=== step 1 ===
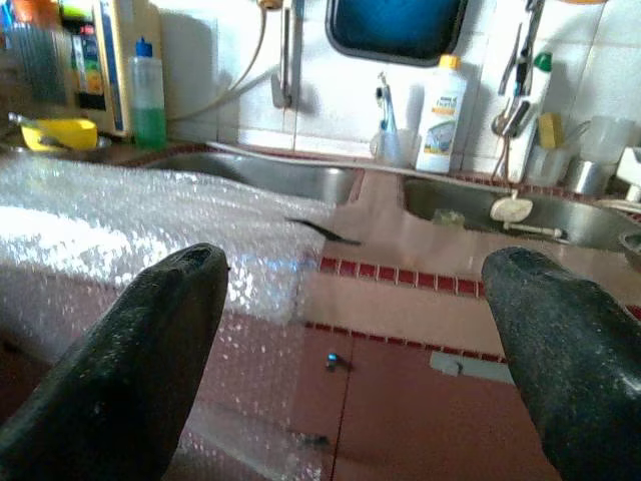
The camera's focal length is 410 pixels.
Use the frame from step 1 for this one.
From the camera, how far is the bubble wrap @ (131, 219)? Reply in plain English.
About 16.7 in.
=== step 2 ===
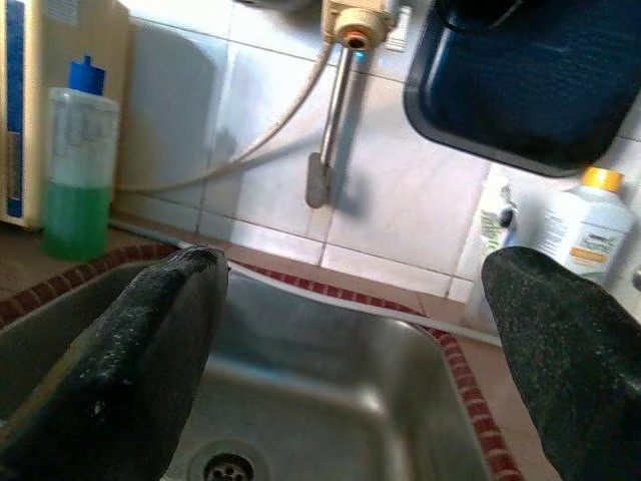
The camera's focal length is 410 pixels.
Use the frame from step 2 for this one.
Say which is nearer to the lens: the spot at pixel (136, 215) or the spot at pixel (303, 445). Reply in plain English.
The spot at pixel (303, 445) is the nearer one.
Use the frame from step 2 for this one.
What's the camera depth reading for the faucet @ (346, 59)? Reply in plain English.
It's roughly 19.5 in from the lens.
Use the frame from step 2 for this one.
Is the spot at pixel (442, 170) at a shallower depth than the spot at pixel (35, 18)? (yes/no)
No.
